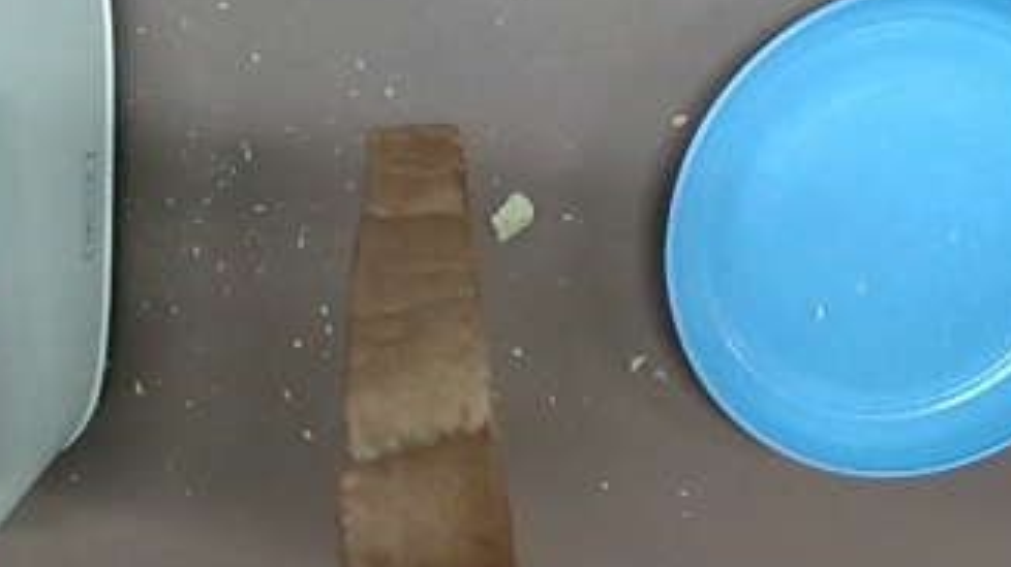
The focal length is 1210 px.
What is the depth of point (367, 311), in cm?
15.8
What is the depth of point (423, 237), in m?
0.17
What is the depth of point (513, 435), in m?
0.51
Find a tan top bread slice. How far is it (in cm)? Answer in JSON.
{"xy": [429, 549], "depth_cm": 12.9}
